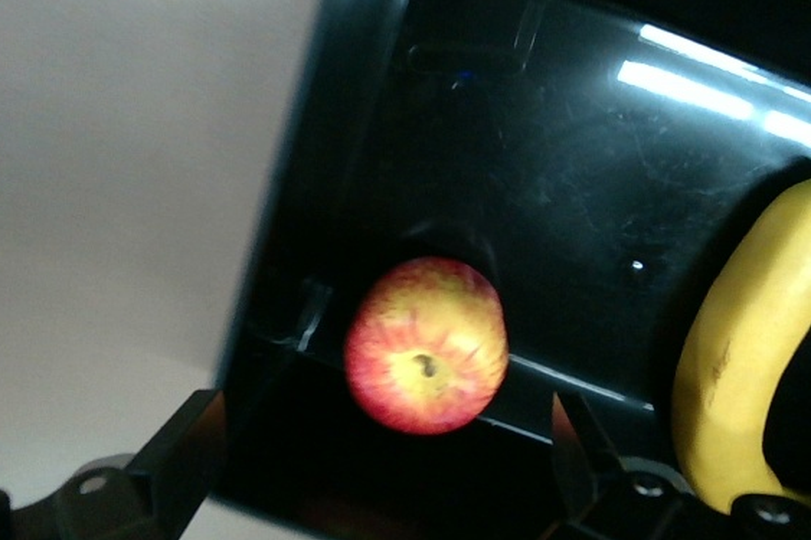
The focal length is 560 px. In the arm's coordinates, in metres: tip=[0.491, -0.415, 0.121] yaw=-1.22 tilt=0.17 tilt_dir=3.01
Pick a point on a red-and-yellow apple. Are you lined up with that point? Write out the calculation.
Red-and-yellow apple: pixel (427, 346)
Spot straight below the gripper: (410, 330)
Gap right in the image ≈ 0.006 m
Gap up in the image ≈ -0.007 m
Image right, in the arm's axes = (cos(yaw), sin(yaw)) = (cos(-1.22), sin(-1.22)) = (0.344, -0.939)
Image up, in the arm's axes = (-sin(yaw), cos(yaw)) = (0.939, 0.344)
Move = gap right · image right + gap up · image up = 0.006 · (0.344, -0.939) + (-0.007) · (0.939, 0.344) = (-0.005, -0.008) m
New position = tip + move = (0.491, -0.415) + (-0.005, -0.008) = (0.486, -0.423) m
Length of the move = √((-0.005)² + (-0.008)²) = 0.009 m
Lined up (within 0.02 m)? 0.009 < 0.02, so yes
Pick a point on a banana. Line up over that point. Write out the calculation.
Banana: pixel (756, 349)
Spot straight below the gripper: (410, 330)
Gap right in the image ≈ 0.148 m
Gap up in the image ≈ -0.019 m
Image right, in the arm's axes = (cos(yaw), sin(yaw)) = (cos(-1.22), sin(-1.22)) = (0.344, -0.939)
Image up, in the arm's axes = (-sin(yaw), cos(yaw)) = (0.939, 0.344)
Move = gap right · image right + gap up · image up = 0.148 · (0.344, -0.939) + (-0.019) · (0.939, 0.344) = (0.033, -0.146) m
New position = tip + move = (0.491, -0.415) + (0.033, -0.146) = (0.524, -0.561) m
Length of the move = √(0.033² + (-0.146)²) = 0.150 m
Lined up already (within 0.02 m)? 0.150 ≥ 0.02, so no
